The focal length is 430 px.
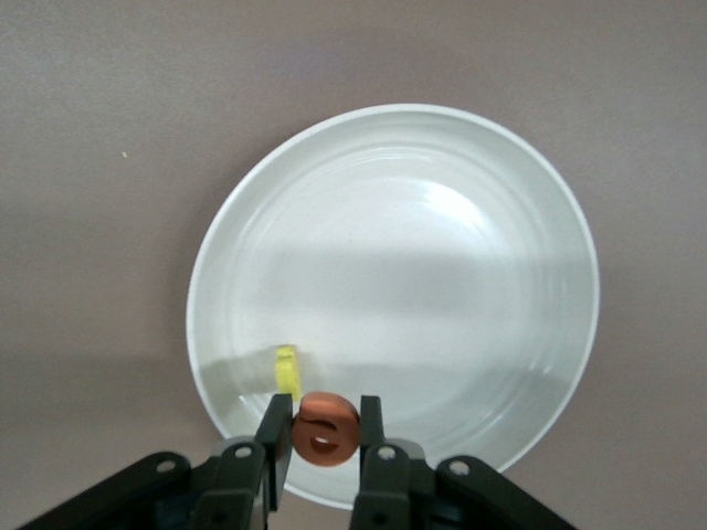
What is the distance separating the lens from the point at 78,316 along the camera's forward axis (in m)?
0.20

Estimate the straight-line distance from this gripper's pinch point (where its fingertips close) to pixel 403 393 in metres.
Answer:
0.08

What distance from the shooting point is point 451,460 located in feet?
0.37

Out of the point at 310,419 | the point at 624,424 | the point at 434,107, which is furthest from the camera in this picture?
the point at 624,424

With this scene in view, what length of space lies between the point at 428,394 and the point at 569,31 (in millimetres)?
201

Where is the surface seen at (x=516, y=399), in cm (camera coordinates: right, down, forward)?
(8.8, 7.2, 23.3)

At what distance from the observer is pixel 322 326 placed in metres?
0.21

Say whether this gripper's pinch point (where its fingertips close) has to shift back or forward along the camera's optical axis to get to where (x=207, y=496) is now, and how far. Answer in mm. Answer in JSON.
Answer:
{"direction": "back", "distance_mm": 72}

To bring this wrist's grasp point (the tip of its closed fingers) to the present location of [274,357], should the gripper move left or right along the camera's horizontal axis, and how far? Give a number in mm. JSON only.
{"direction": "left", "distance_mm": 30}

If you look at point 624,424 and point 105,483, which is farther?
point 624,424

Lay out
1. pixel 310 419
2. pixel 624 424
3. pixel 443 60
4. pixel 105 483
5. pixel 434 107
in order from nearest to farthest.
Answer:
pixel 105 483
pixel 310 419
pixel 434 107
pixel 443 60
pixel 624 424

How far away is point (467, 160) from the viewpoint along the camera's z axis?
203 millimetres

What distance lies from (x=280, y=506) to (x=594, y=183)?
9.75 inches

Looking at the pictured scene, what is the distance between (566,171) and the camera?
22.6 centimetres

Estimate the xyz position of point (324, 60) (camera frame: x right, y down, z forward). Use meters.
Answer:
(-0.015, -0.095, 0.196)

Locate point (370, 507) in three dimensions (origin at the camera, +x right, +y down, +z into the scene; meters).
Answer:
(0.003, 0.050, 0.088)

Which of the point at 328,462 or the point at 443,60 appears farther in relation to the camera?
the point at 443,60

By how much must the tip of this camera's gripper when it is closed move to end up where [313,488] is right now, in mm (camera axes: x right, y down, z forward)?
(-11, 52, 50)

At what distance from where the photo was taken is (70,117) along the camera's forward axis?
184 millimetres

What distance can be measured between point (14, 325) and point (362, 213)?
0.17m

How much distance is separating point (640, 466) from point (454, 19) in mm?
288

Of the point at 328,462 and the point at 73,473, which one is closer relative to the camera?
the point at 328,462

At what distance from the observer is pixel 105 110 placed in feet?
0.61

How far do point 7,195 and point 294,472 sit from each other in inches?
7.22

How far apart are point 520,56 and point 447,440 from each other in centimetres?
20.4

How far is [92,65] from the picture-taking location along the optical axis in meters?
0.18

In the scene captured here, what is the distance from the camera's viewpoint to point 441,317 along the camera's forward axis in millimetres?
225
